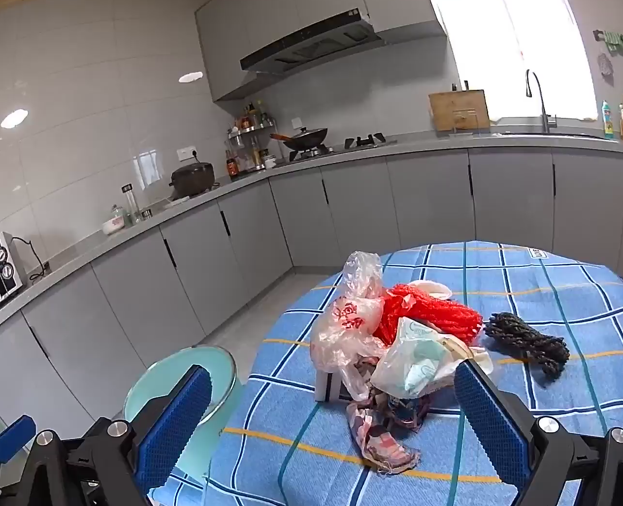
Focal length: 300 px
1. camera to point (361, 115) longer than camera to point (98, 241)? Return a boolean.
true
2. Measured from the camera, is point (468, 496) farther than point (346, 219)? Return a boolean.
false
3. How far is point (440, 169) from me, looking through this camera? Answer in a sentence.
From the look of it, point (440, 169) is 135 cm from the camera.
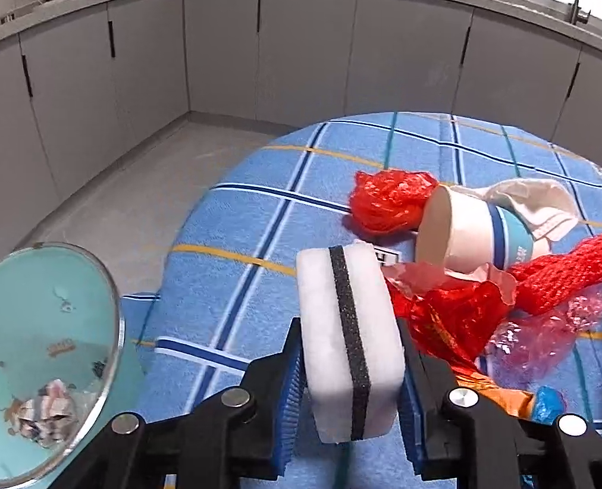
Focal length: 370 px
4. camera to point (431, 79) longer than camera to point (330, 348)? Return a boolean.
true
5. Measured from the camera, is point (201, 78) farther than point (320, 315)? Return a boolean.
true
6. How far is point (346, 17) from me, looking through this camera? Answer in a sentence.
From the look of it, point (346, 17) is 120 cm from the camera.
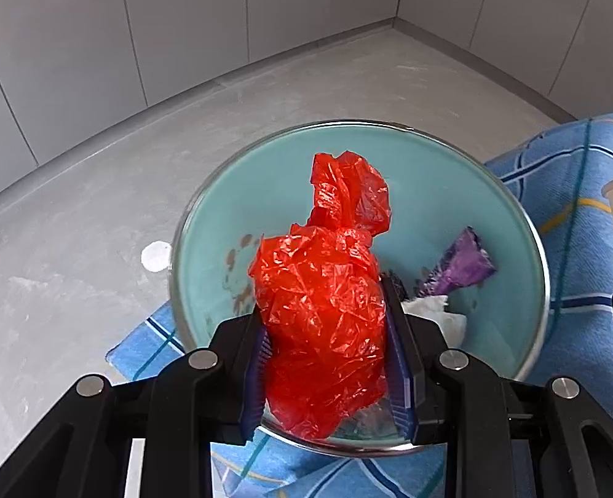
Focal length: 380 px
7. camera to point (76, 294) longer than camera to point (202, 254)? Return a boolean.
true
8. Measured from the camera, is point (39, 411) farther than point (352, 318)? Return a boolean.
true
9. How far is point (548, 74) from me, looking through this camera? Answer in a sentence.
From the look of it, point (548, 74) is 116 cm from the camera.
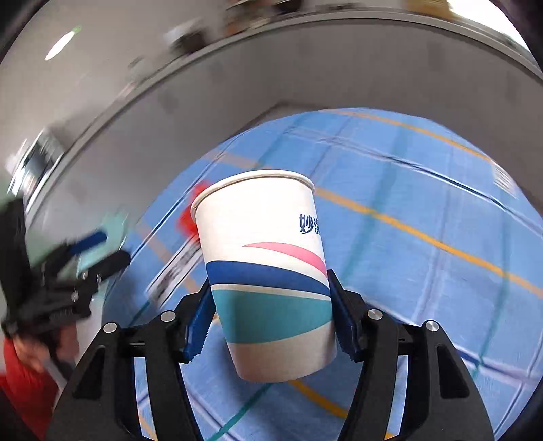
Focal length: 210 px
10. camera to point (437, 258) longer than camera to point (243, 89)? Return a boolean.
false
11. Measured from the camera, is point (320, 84) farther than point (394, 184)? Return a boolean.
true
12. How far is point (227, 71) from me, looking through this camera? Answer in a sentence.
From the look of it, point (227, 71) is 116 cm from the camera.
